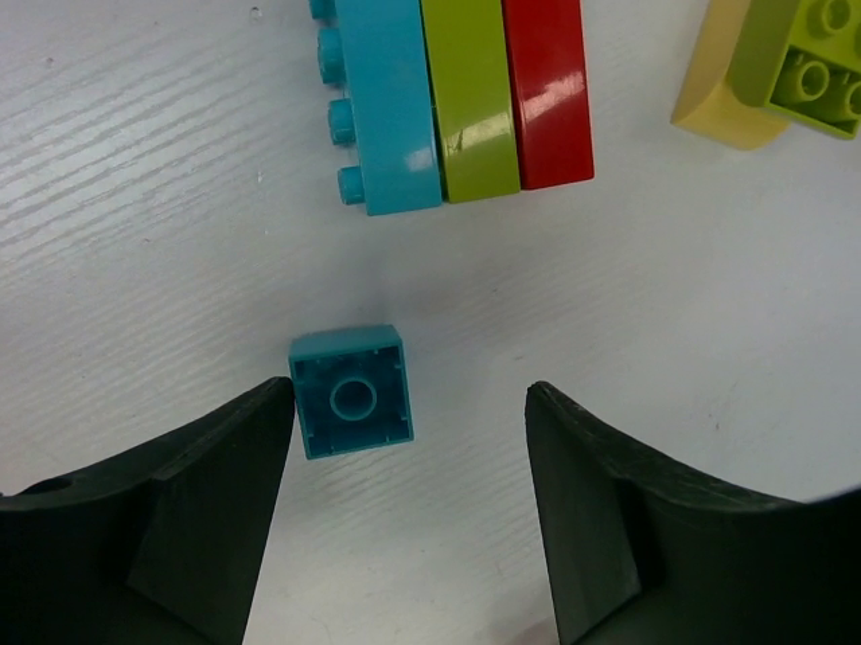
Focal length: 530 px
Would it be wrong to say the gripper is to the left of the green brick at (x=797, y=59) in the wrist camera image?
no
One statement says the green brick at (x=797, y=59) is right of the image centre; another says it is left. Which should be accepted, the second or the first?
the first
